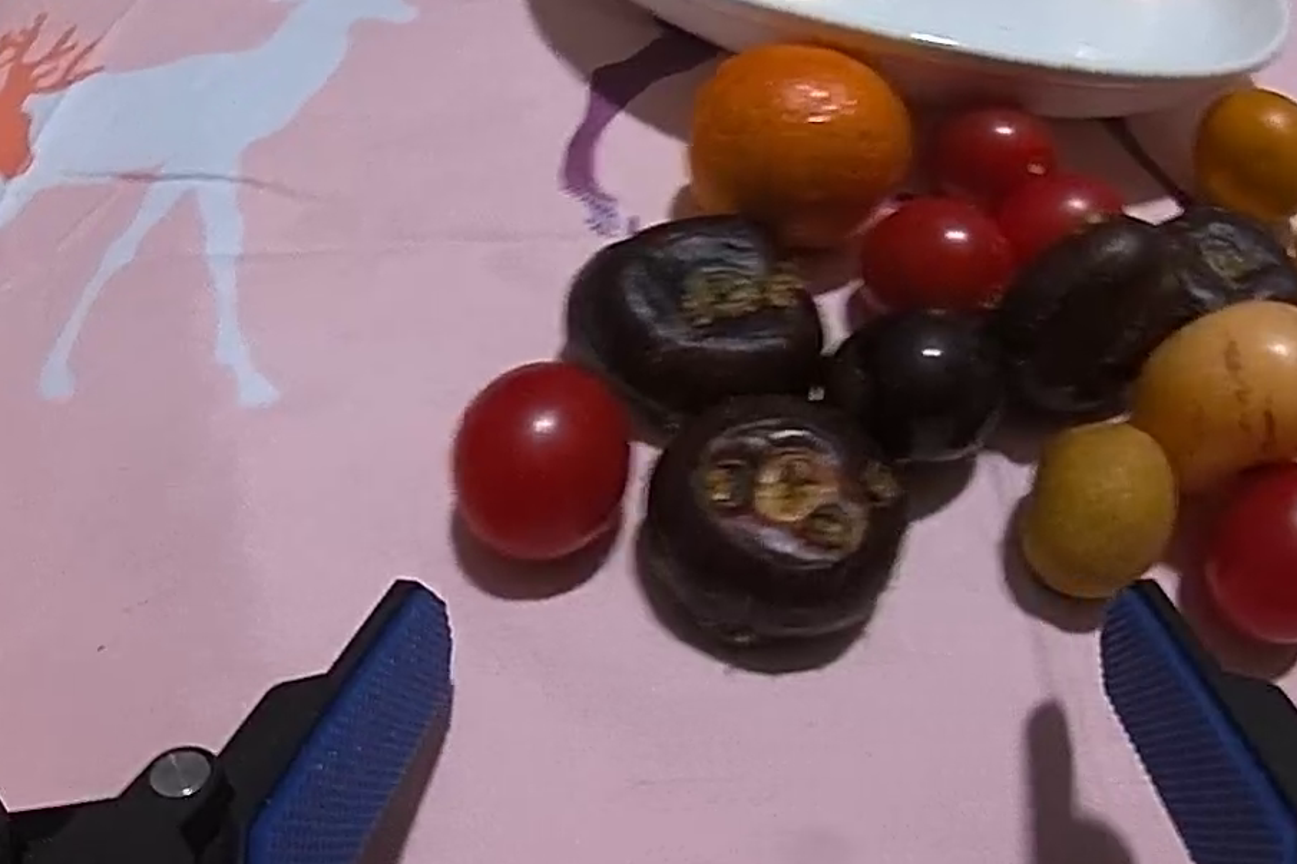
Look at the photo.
**After swapping the positions of the red fruit @ [542, 456] and the dark fruit @ [916, 378] in an editor, which side of the red fruit @ [542, 456] is the dark fruit @ [916, 378] on, right or left?**
left

**If paint floods the photo upward from the bottom, does the large orange @ [797, 133] stay clear of it longer than the dark fruit @ [916, 378]?**
yes

**If the photo were flipped vertically, which side would the dark fruit @ [916, 378] be on, right or left?**
right

**Numbering the items starting from the image's left edge, which gets number 1, the large orange @ [797, 133] or the red fruit @ [542, 456]?**
the red fruit

**Moving the white oval dish @ [980, 10] away from the photo's centre by pushing: which side is the pusher on, left or right?**
left

